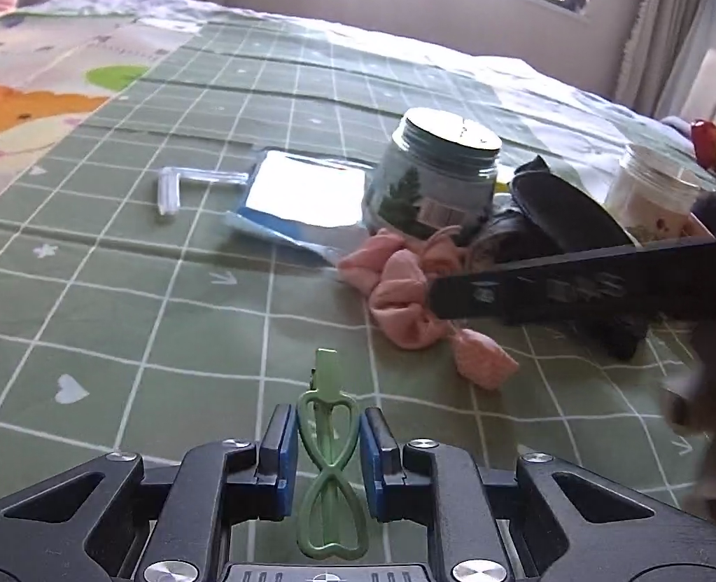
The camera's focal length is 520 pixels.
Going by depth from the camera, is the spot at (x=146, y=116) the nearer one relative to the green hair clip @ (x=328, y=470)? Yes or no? no
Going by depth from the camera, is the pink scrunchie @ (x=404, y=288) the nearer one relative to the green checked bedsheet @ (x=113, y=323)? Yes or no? no
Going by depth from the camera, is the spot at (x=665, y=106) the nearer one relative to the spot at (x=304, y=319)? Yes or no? no
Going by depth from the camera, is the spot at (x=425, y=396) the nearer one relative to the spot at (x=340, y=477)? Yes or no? no
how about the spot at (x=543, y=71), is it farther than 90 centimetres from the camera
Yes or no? yes
